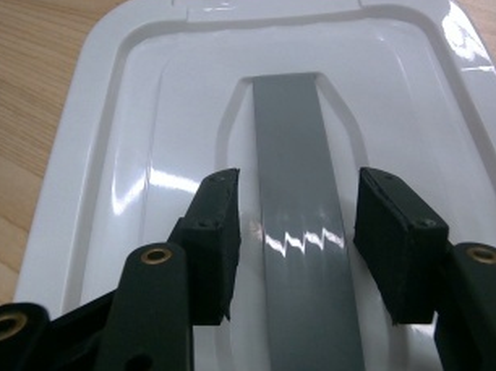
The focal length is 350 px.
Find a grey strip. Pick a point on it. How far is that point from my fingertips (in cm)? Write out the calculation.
Where the fingertips would meet: pixel (297, 196), depth ≈ 11.2 cm
Grey strip: pixel (315, 339), depth ≈ 9.3 cm
Forward = object depth − fingertip depth = 9.3 − 11.2 = -1.9 cm
Right of the fingertips ≈ 0.3 cm
Down from the fingertips ≈ 3.7 cm
Straight-line distance = √(forward² + right² + down²) = √((-1.9)² + 0.3² + 3.7²) = 4.2 cm
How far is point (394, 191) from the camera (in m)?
0.082
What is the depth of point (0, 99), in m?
0.153
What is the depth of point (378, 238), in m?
0.081
